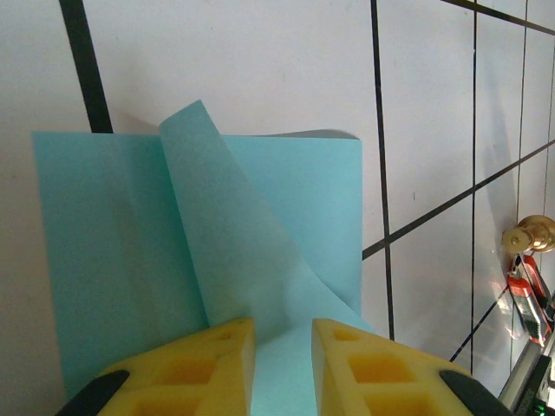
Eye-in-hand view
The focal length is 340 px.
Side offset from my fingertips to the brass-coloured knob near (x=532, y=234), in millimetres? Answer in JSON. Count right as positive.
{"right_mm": 193}
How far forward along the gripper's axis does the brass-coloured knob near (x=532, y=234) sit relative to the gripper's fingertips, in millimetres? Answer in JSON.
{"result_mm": 155}
